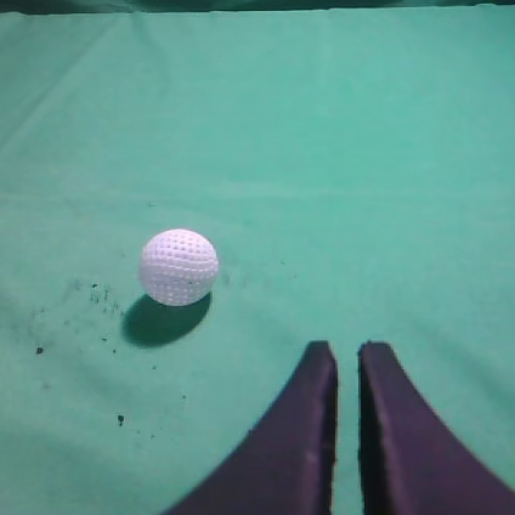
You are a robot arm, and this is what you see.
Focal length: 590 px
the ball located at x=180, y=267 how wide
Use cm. Somewhere near 3.8 cm.
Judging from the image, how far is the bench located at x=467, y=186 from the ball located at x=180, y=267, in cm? Somewhere around 19.3 cm.
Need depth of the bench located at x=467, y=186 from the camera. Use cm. Approximately 39.1 cm.
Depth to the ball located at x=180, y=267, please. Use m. The ball located at x=180, y=267 sits about 0.293 m away.
